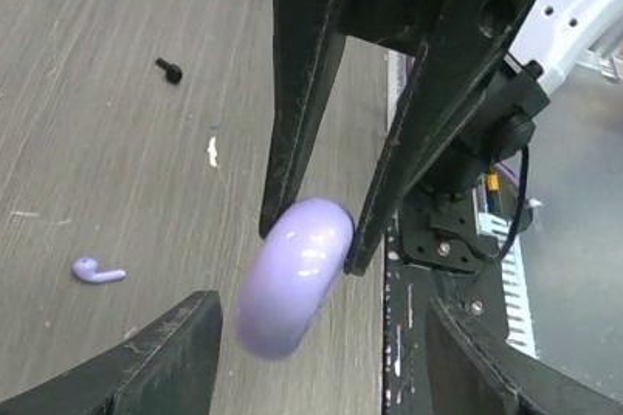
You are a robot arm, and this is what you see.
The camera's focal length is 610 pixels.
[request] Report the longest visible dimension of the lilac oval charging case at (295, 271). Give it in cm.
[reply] 4.5 cm.
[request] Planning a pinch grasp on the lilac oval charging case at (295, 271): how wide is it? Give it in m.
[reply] Probably around 0.020 m.
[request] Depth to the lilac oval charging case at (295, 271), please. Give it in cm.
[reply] 15.0 cm, roughly.
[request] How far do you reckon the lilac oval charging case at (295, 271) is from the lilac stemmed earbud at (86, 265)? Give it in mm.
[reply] That's roughly 292 mm.
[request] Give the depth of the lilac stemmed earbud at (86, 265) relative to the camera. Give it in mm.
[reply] Depth: 399 mm.
